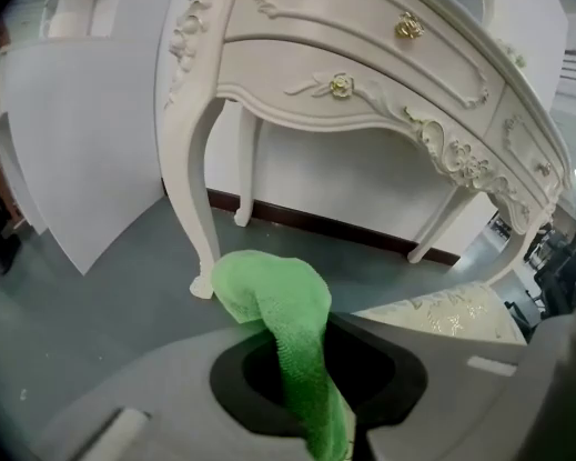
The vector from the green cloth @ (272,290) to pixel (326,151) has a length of 65.5 cm.
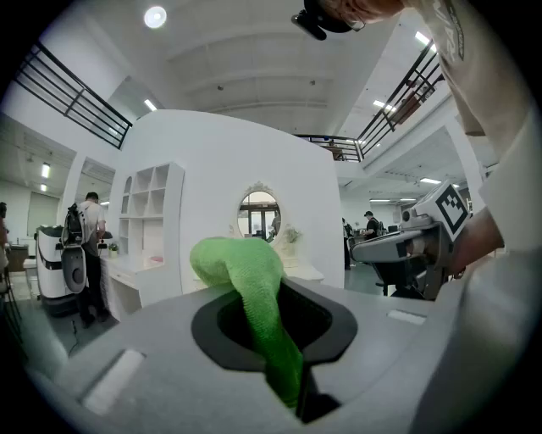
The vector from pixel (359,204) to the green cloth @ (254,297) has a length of 542.0 cm.
